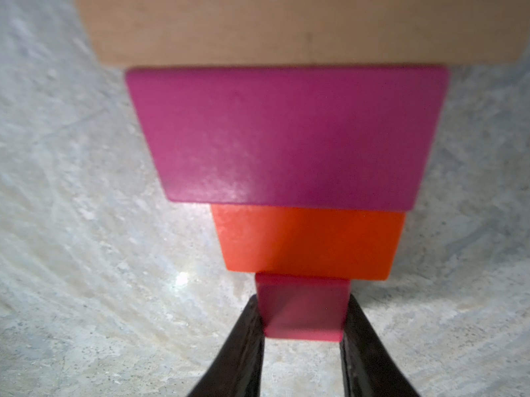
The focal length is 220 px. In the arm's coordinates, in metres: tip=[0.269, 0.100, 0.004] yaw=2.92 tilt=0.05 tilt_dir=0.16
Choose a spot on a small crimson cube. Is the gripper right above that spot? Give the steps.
Small crimson cube: pixel (304, 316)
Where the gripper would land: (299, 323)
Gap right in the picture ≈ 0.002 m
Gap up in the picture ≈ 0.014 m
Picture right, in the arm's axes = (cos(yaw), sin(yaw)) = (cos(2.92), sin(2.92)) = (-0.976, 0.220)
Picture up, in the arm's axes = (-sin(yaw), cos(yaw)) = (-0.220, -0.976)
Move = gap right * picture right + gap up * picture up = 0.002 * (-0.976, 0.220) + 0.014 * (-0.220, -0.976) = (-0.005, -0.013) m
Goal = tip + move = (0.269, 0.100) + (-0.005, -0.013) = (0.264, 0.087) m
Distance to move = sqrt((-0.005)^2 + (-0.013)^2) = 0.014 m
Lined up (within 0.02 m)? 0.014 < 0.02, so yes
